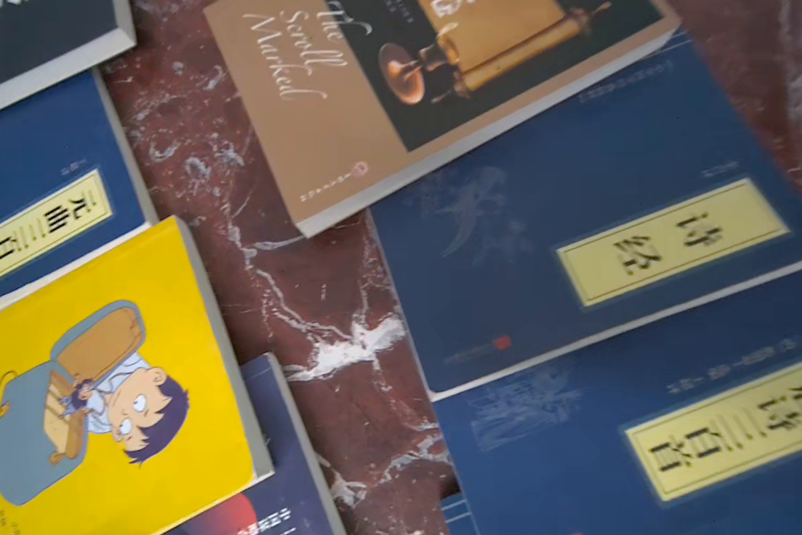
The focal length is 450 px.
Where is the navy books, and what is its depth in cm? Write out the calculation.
Location: (605, 241)
Opposite edges: (391, 276), (757, 143)
Span in the image = √((757 − 391)² + (276 − 143)²) = 389 px
True span ≈ 18.3 cm
Depth = focal length × true span / span in the image = 450 × 18.3 / 389 = 21.2 cm
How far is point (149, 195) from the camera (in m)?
0.265
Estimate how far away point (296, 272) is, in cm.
25.1
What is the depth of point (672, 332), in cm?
21.3
